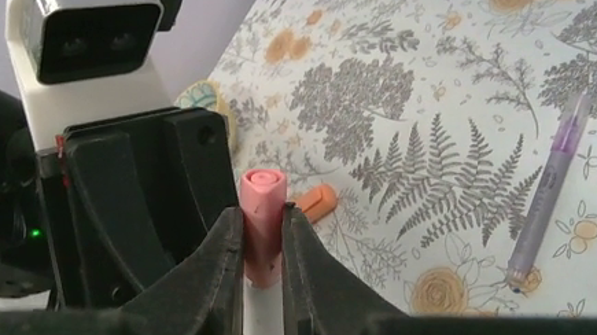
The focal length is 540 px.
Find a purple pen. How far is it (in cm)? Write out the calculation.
Position in the image: (575, 113)
Endpoints: (513, 288), (583, 93)
Span in the image = √((583 - 513)² + (288 - 93)²) = 207 px
Real span ≈ 12.6 cm
Depth = focal length · real span / span in the image = 540 · 12.6 / 207 = 32.9 cm
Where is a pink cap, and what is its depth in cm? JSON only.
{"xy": [261, 198], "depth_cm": 13.9}
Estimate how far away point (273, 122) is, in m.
0.569
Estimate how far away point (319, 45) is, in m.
0.567
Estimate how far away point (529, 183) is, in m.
0.336
